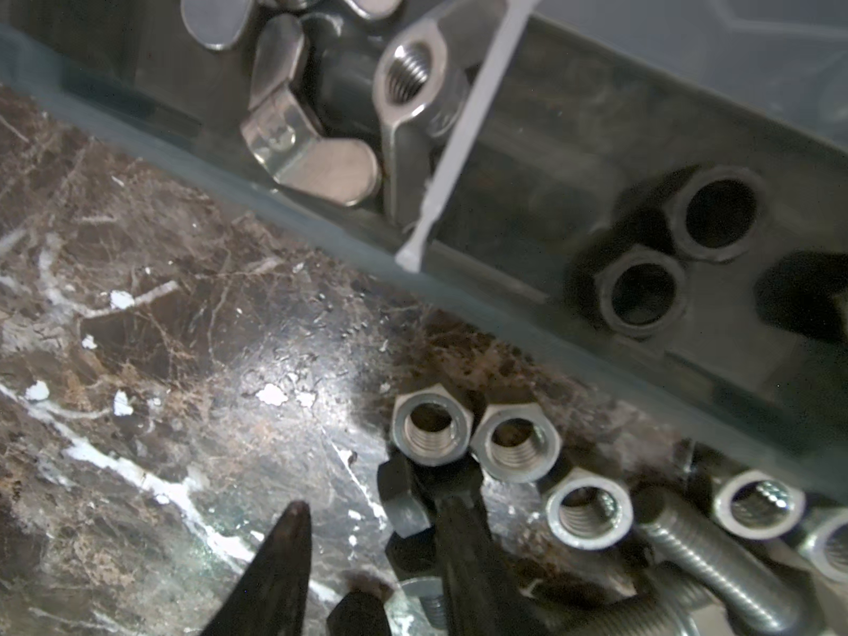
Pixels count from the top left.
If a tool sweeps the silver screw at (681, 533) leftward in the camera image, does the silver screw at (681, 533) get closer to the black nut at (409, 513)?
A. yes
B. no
A. yes

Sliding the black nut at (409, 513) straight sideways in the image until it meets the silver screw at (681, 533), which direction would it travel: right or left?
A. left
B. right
B. right

